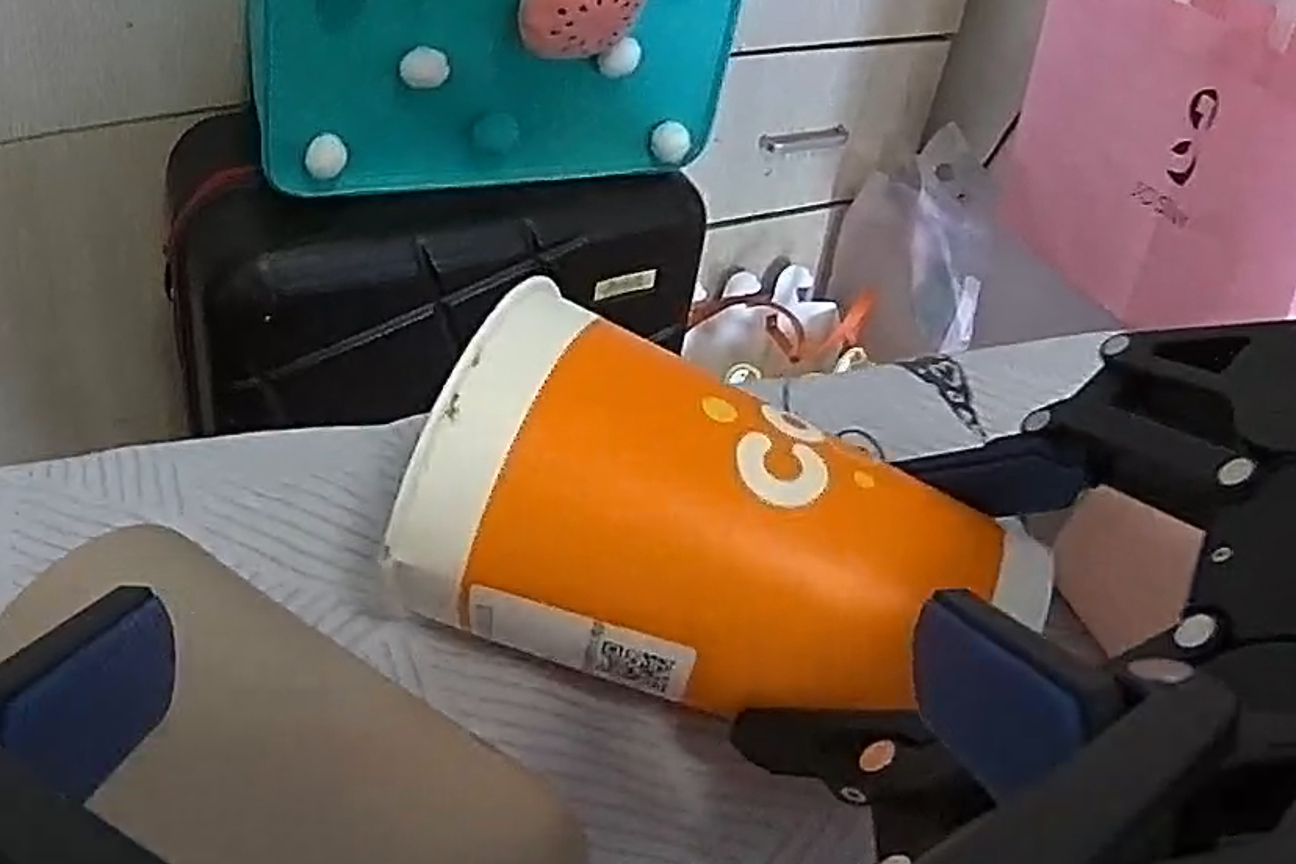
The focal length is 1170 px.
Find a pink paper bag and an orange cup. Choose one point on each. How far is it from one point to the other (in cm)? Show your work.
Pink paper bag: pixel (1185, 162), depth ~ 76.0 cm
Orange cup: pixel (611, 515), depth ~ 22.5 cm
Offset across the image ~ 49.2 cm
Depth offset = 76.0 - 22.5 = 53.5 cm
Total distance = sqrt(offset across the image**2 + depth offset**2) = sqrt(49.2**2 + 53.5**2) = 72.7 cm
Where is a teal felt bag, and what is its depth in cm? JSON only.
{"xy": [550, 27], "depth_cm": 61.3}
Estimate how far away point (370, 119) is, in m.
0.65
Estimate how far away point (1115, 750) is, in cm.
7.7
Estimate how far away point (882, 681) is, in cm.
21.9
